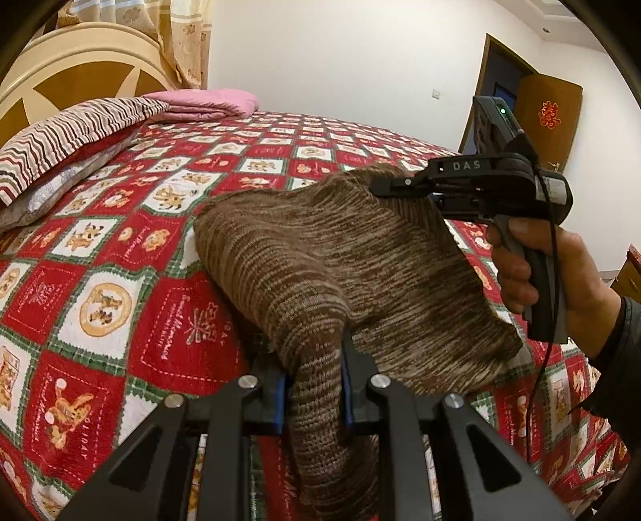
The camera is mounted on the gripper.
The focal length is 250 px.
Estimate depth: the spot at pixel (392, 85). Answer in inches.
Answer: 63.9
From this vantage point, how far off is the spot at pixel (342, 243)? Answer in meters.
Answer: 0.187
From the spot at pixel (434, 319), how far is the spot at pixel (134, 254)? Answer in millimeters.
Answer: 264
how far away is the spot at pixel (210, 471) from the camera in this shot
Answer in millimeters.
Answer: 40
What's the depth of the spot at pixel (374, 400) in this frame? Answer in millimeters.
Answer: 71
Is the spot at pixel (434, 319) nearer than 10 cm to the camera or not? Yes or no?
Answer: no
